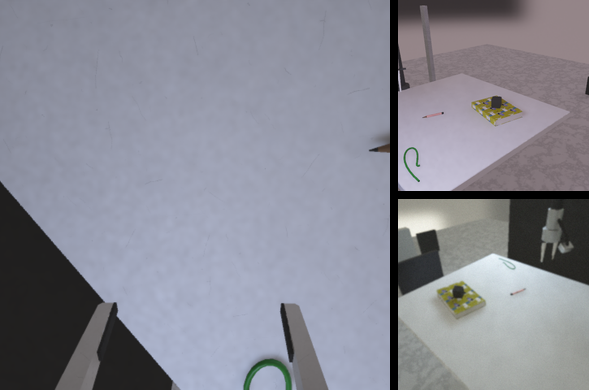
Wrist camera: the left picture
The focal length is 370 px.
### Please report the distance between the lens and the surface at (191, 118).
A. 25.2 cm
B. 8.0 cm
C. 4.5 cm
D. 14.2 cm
A

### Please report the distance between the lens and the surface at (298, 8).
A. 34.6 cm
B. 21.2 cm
B

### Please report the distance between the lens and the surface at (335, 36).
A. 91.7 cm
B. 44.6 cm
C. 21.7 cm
C

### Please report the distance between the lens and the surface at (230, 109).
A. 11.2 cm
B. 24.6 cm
B

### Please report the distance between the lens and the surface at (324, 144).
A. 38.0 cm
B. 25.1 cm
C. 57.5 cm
B

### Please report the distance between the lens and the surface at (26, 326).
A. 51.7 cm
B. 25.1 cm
A

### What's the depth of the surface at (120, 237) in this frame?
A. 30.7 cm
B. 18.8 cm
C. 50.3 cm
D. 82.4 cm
A

